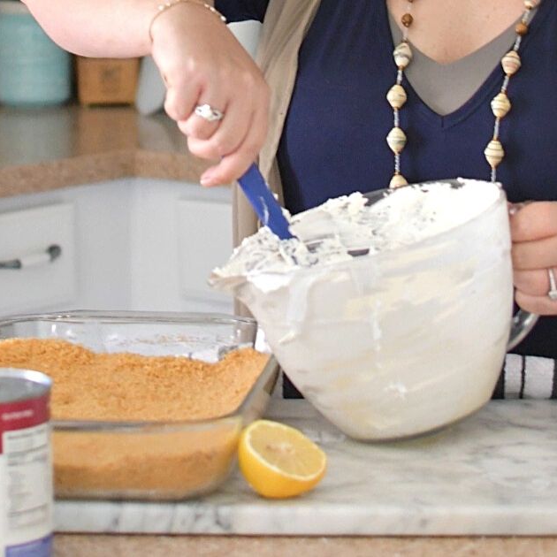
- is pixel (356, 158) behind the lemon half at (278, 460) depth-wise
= Yes
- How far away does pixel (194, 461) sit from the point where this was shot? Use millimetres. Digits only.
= 1571
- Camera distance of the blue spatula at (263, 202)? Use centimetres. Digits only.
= 167.0
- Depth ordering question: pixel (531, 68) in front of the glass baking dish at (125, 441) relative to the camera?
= No
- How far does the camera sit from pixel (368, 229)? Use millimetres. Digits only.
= 1724
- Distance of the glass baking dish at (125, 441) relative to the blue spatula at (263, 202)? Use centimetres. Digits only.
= 21.1
